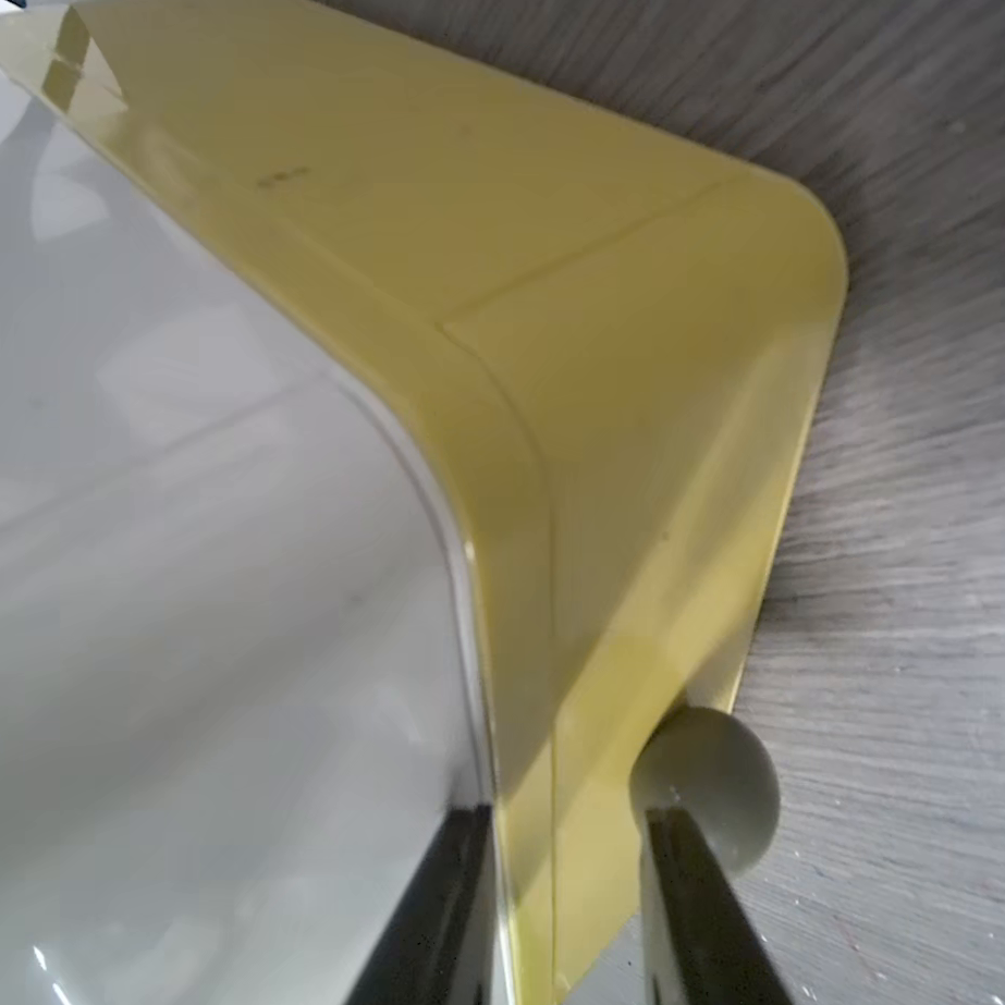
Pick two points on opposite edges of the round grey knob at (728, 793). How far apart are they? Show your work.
Real size ≈ 2.6 cm
Opposite edges: (650, 740), (777, 827)
Apparent size = √((777 - 650)² + (827 - 740)²) = 154 px
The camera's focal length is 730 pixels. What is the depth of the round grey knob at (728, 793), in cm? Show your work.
Depth = focal length · real size / apparent size = 730 · 2.6 / 154 = 12.3 cm
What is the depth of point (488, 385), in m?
0.072
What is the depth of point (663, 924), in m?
0.079
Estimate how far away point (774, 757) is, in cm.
17.7
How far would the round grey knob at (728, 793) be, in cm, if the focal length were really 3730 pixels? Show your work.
Depth = focal length · real size / apparent size = 3730 · 2.6 / 154 = 63.0 cm
